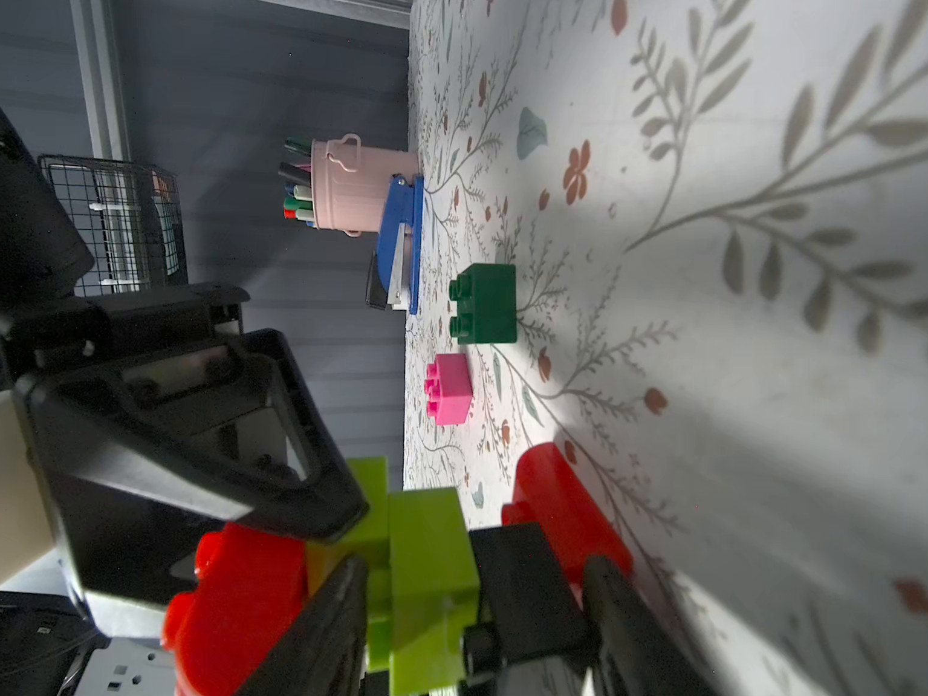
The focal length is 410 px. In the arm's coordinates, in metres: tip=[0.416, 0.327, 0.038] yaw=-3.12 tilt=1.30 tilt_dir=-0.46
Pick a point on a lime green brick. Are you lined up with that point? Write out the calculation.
Lime green brick: pixel (428, 580)
Where the gripper would land, going straight down: (485, 578)
Gap right in the picture ≈ 0.006 m, after correcting for the viewing angle (in raw pixels, the point is left of the landing spot)
Gap up in the picture ≈ 0.005 m
Picture right, in the arm's axes = (cos(yaw), sin(yaw)) = (cos(-3.12), sin(-3.12)) = (-1.000, -0.022)
Picture up, in the arm's axes = (-sin(yaw), cos(yaw)) = (0.022, -1.000)
Move = gap right × picture right + gap up × picture up = 0.006 × (-1.000, -0.022) + 0.005 × (0.022, -1.000) = (-0.006, -0.005) m
Goal = tip + move = (0.416, 0.327) + (-0.006, -0.005) = (0.410, 0.322) m
Distance to move = √((-0.006)² + (-0.005)²) = 0.008 m
Lined up (within 0.02 m)? 0.008 < 0.02, so yes
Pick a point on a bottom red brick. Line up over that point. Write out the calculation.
Bottom red brick: pixel (567, 512)
Where the gripper would land, going straight down: (485, 578)
Gap right in the picture ≈ -0.006 m, after correcting for the viewing angle (in raw pixels, the point is right of the landing spot)
Gap up in the picture ≈ 0.010 m
Picture right, in the arm's axes = (cos(yaw), sin(yaw)) = (cos(-3.12), sin(-3.12)) = (-1.000, -0.022)
Picture up, in the arm's axes = (-sin(yaw), cos(yaw)) = (0.022, -1.000)
Move = gap right × picture right + gap up × picture up = -0.006 × (-1.000, -0.022) + 0.010 × (0.022, -1.000) = (0.006, -0.010) m
Goal = tip + move = (0.416, 0.327) + (0.006, -0.010) = (0.422, 0.317) m
Distance to move = √(0.006² + (-0.010)²) = 0.012 m
Lined up before the move (within 0.02 m)? 0.012 < 0.02, so yes
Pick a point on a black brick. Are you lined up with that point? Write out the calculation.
Black brick: pixel (523, 588)
Where the gripper would land, going straight down: (485, 578)
Gap right in the picture ≈ 0.012 m
Gap up in the picture ≈ 0.003 m
Picture right, in the arm's axes = (cos(yaw), sin(yaw)) = (cos(-3.12), sin(-3.12)) = (-1.000, -0.022)
Picture up, in the arm's axes = (-sin(yaw), cos(yaw)) = (0.022, -1.000)
Move = gap right × picture right + gap up × picture up = 0.012 × (-1.000, -0.022) + 0.003 × (0.022, -1.000) = (-0.012, -0.003) m
Goal = tip + move = (0.416, 0.327) + (-0.012, -0.003) = (0.404, 0.324) m
Distance to move = √((-0.012)² + (-0.003)²) = 0.012 m
Lined up (within 0.02 m)? 0.012 < 0.02, so yes
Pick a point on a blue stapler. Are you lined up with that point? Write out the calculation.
Blue stapler: pixel (401, 248)
Where the gripper would land, going straight down: (485, 578)
Gap right in the picture ≈ -0.343 m
Gap up in the picture ≈ 0.147 m
Picture right, in the arm's axes = (cos(yaw), sin(yaw)) = (cos(-3.12), sin(-3.12)) = (-1.000, -0.022)
Picture up, in the arm's axes = (-sin(yaw), cos(yaw)) = (0.022, -1.000)
Move = gap right × picture right + gap up × picture up = -0.343 × (-1.000, -0.022) + 0.147 × (0.022, -1.000) = (0.346, -0.139) m
Goal = tip + move = (0.416, 0.327) + (0.346, -0.139) = (0.762, 0.188) m
Distance to move = √(0.346² + (-0.139)²) = 0.373 m
Lined up (within 0.02 m)? 0.373 ≥ 0.02, so no
